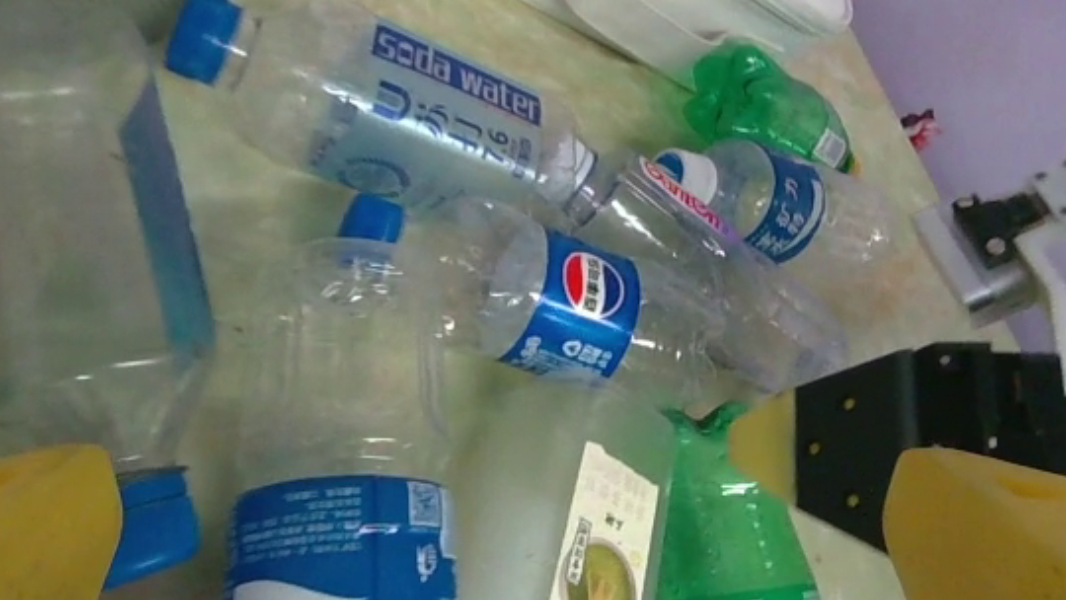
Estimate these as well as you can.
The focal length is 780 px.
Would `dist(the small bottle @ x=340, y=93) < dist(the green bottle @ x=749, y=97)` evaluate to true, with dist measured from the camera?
yes
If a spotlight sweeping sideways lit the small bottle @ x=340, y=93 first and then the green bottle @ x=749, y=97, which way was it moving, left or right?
right
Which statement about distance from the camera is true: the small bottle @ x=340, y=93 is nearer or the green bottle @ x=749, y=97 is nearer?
the small bottle is nearer
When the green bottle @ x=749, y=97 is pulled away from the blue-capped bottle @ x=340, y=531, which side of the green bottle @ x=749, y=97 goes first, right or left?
right
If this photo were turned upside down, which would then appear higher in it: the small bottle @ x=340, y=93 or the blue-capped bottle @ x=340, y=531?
the blue-capped bottle
